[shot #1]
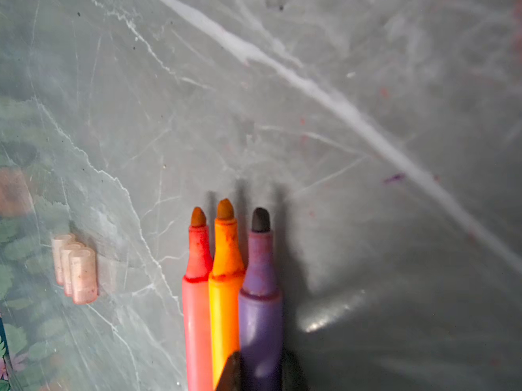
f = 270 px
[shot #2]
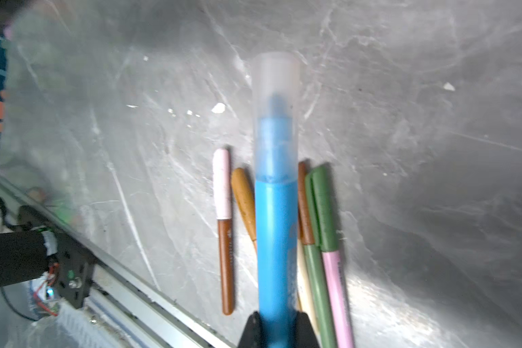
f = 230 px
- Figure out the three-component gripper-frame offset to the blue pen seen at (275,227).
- 0.1 centimeters to the right / 4.4 centimeters up / 0.1 centimeters forward
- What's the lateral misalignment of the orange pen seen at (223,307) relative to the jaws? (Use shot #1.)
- 1.1 centimeters to the left
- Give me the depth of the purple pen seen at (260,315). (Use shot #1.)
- About 8.3 centimeters
